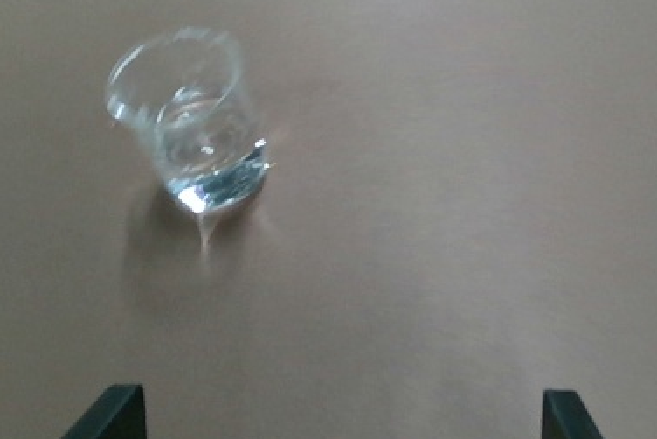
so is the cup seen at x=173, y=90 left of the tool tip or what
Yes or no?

yes

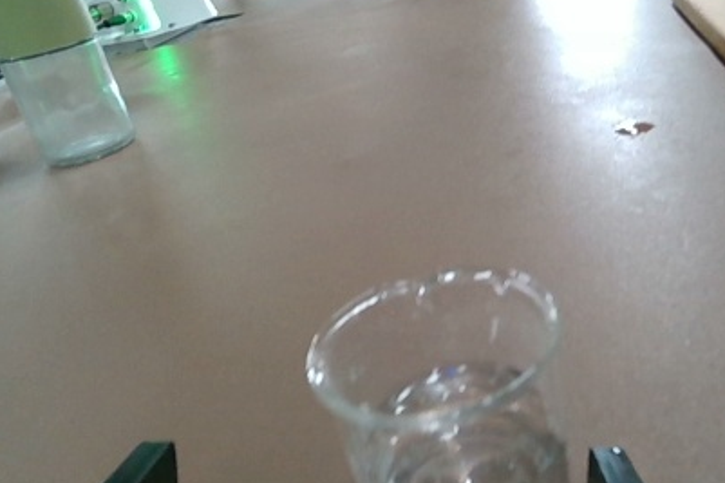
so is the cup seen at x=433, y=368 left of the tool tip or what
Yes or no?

no

